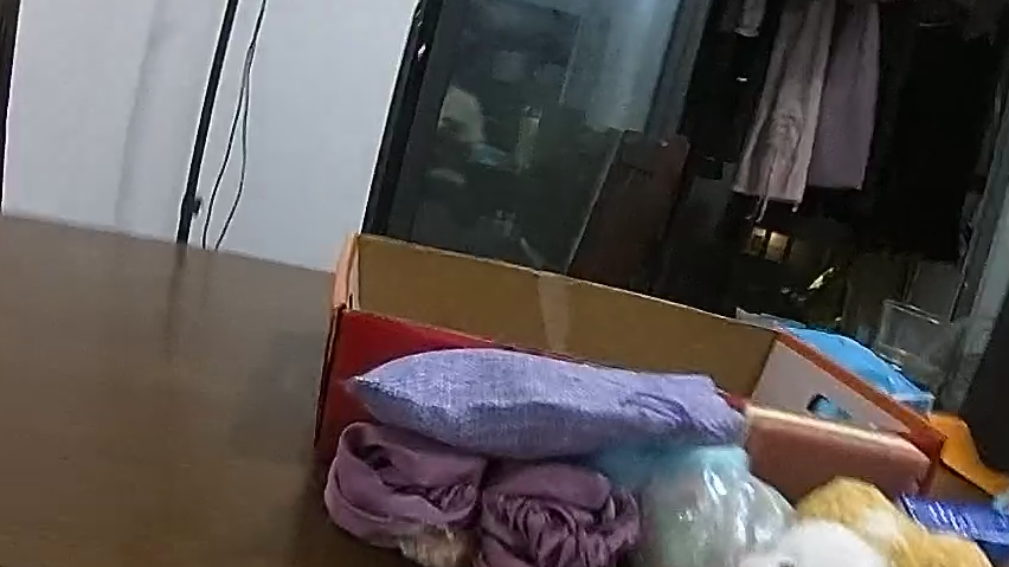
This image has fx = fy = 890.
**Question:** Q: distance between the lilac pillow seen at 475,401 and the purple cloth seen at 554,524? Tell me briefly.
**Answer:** Around 55 millimeters.

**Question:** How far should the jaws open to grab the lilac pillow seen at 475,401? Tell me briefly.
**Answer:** Best guess: 38 millimeters.

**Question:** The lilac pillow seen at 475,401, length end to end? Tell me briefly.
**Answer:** Looks like 141 millimeters.

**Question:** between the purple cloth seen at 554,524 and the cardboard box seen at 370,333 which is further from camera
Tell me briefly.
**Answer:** The cardboard box is the farther one.

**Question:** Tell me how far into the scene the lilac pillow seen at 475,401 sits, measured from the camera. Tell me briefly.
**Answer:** 295 millimeters from the camera.

